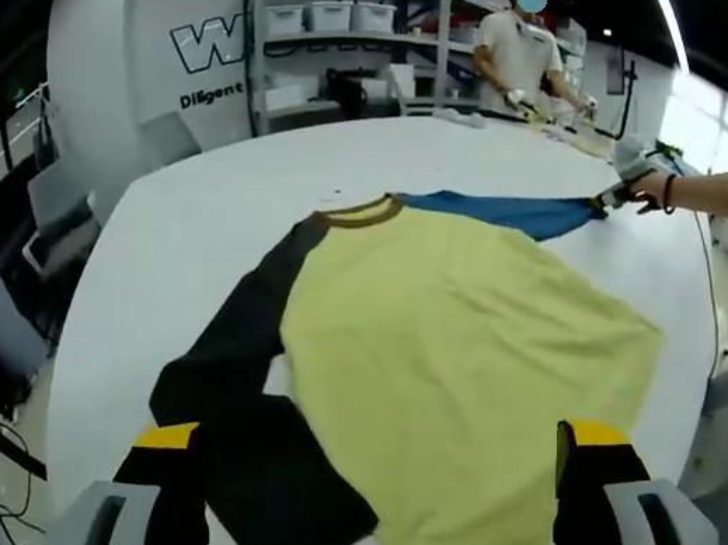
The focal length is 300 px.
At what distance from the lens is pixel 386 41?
7.470ft

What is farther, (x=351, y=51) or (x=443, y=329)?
(x=351, y=51)

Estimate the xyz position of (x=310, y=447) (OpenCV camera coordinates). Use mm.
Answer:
(-37, 115, 171)

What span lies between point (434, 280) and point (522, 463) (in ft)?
0.643

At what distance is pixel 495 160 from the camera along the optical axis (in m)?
0.664

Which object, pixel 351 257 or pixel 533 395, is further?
pixel 351 257

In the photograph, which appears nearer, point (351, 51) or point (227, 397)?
point (227, 397)

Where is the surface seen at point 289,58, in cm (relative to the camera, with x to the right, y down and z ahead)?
(-67.3, -187.7, 204.0)

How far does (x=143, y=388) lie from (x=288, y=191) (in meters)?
0.387

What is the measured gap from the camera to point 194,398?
0.619 ft

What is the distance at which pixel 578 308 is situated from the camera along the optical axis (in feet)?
0.859

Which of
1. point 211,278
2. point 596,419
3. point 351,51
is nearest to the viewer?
point 596,419

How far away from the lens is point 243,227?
0.404m

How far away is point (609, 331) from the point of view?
9.20 inches

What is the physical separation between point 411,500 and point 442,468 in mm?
30

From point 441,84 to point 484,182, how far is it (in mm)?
2253

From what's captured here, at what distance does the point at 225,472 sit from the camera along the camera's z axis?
15.2 cm

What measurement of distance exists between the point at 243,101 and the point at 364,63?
1.202 m

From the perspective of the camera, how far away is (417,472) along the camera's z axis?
0.157m

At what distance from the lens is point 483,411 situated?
187mm

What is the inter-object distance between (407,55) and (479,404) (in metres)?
3.294

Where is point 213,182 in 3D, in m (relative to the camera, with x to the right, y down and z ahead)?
(-0.328, -0.200, 0.571)

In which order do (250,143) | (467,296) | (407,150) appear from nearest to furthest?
1. (467,296)
2. (407,150)
3. (250,143)
